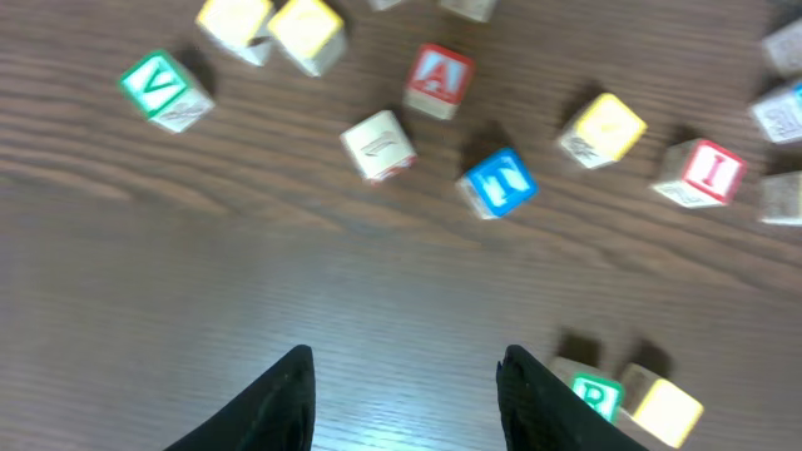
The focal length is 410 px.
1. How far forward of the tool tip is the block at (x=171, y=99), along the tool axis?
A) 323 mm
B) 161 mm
B
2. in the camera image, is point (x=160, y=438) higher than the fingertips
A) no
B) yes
A
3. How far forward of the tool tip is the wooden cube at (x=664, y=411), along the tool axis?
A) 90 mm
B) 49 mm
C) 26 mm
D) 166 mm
A
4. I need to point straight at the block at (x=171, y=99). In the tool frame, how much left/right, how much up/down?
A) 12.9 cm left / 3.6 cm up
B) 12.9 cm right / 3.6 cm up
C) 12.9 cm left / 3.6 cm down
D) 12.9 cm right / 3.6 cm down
A
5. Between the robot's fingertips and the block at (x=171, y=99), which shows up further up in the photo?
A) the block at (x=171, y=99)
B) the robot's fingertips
A
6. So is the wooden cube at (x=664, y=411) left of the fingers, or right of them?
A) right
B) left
A
